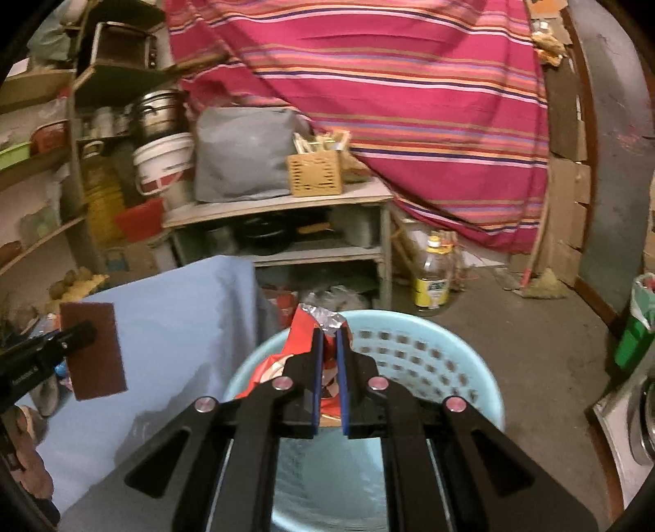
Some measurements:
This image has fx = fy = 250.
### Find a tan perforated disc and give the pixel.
Not visible

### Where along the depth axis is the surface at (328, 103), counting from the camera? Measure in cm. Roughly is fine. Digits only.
84

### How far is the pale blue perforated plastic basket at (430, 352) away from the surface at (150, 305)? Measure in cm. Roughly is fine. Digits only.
47

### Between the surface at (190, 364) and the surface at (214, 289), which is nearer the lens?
surface at (190, 364)

